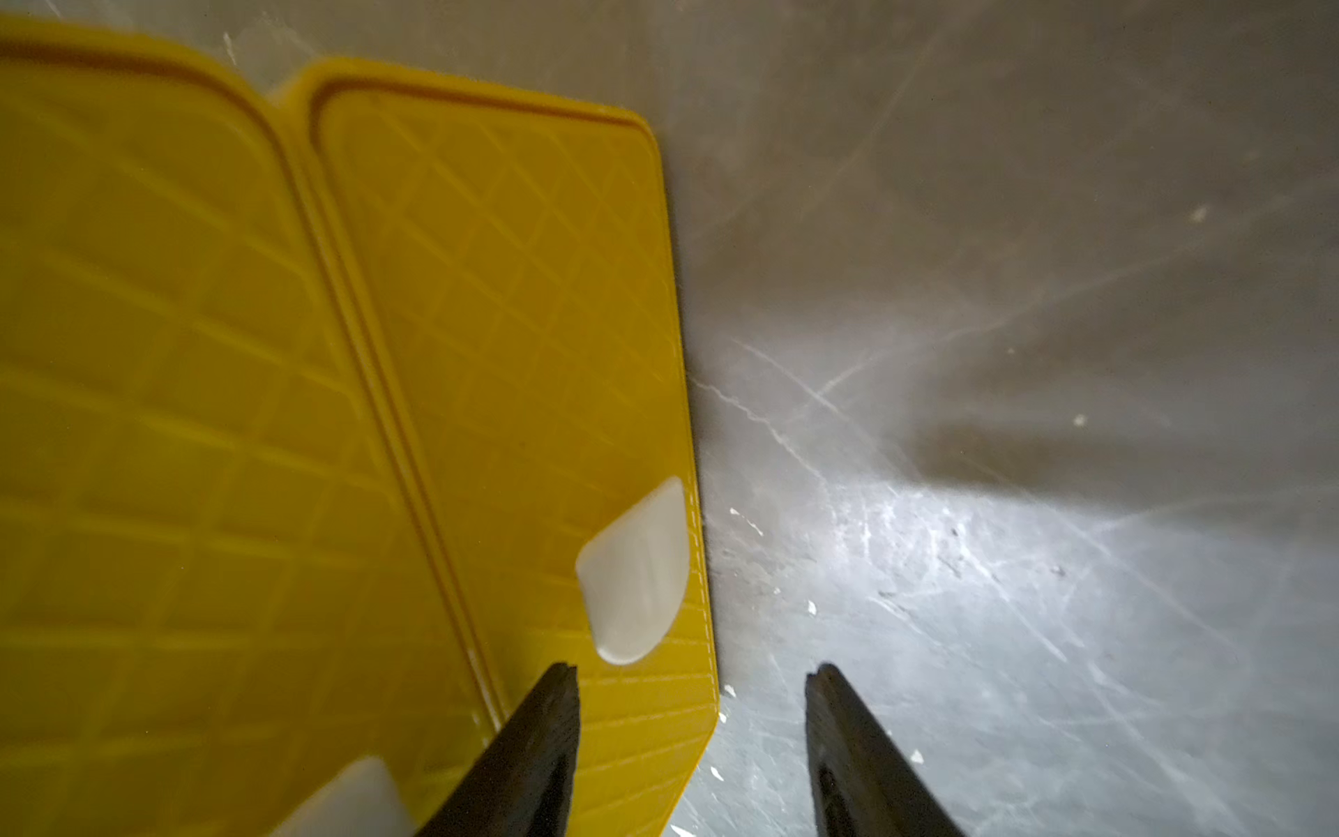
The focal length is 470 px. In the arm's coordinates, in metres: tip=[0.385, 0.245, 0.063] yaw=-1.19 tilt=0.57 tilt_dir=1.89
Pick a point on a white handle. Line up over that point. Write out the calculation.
White handle: at (637, 572)
Spot straight below the gripper: (784, 537)
Offset right in the image ~ -0.024 m
Offset up in the image ~ 0.004 m
Image right, in the arm's axes = (cos(yaw), sin(yaw)) = (cos(-1.19), sin(-1.19)) = (0.372, -0.928)
Image up, in the arm's axes = (-sin(yaw), cos(yaw)) = (0.928, 0.372)
Move = offset right * image right + offset up * image up = -0.024 * (0.372, -0.928) + 0.004 * (0.928, 0.372) = (-0.005, 0.024) m
Target = tip + move = (0.385, 0.245) + (-0.005, 0.024) = (0.380, 0.269) m
Length of the move = sqrt((-0.005)**2 + 0.024**2) = 0.025 m
Already lined up (within 0.02 m)? 0.025 >= 0.02, so no
